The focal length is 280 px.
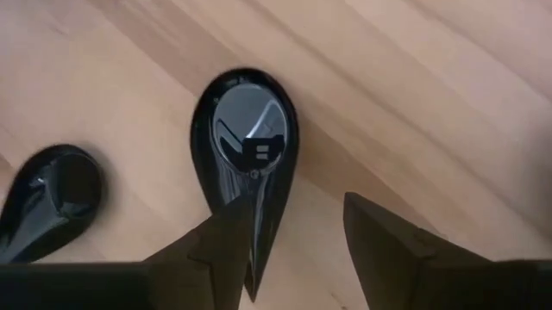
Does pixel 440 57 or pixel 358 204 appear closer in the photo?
pixel 358 204

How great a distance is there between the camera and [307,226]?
0.137 meters

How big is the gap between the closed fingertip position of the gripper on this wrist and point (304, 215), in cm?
2.9

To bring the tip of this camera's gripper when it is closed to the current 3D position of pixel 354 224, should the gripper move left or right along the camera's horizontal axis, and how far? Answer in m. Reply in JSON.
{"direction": "right", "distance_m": 0.017}

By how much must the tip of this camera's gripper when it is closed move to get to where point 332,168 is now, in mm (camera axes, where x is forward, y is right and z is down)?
(21, 17, -13)

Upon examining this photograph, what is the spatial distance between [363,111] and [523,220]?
0.264 ft

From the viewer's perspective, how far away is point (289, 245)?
0.141m

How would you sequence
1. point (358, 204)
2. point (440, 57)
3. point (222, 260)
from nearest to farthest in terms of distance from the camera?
point (222, 260)
point (358, 204)
point (440, 57)

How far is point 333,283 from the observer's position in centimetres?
13.8

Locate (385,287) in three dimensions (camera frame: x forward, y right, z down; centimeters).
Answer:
(7.7, 3.1, 3.6)

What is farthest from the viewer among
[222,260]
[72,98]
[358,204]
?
[72,98]

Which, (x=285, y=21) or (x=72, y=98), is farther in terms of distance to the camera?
(x=72, y=98)

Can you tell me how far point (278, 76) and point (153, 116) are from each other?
0.227ft

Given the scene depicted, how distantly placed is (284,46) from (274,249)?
0.099 metres

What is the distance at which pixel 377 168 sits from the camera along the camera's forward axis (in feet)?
0.413

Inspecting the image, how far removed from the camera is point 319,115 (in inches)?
5.05

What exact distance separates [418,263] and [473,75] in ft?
0.296

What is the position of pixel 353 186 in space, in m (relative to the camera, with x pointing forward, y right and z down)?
(0.130, 0.037, 0.013)

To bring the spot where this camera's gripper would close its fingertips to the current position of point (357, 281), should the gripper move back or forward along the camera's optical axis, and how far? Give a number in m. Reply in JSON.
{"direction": "forward", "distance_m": 0.026}

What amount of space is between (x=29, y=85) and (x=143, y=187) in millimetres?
91

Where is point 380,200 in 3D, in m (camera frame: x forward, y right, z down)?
(0.128, 0.049, 0.020)

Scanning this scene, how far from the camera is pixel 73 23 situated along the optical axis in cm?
14.9

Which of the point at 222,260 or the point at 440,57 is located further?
the point at 440,57

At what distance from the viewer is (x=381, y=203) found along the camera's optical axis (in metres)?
0.128

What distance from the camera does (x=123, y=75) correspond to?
147 mm

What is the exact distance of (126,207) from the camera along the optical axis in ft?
0.518
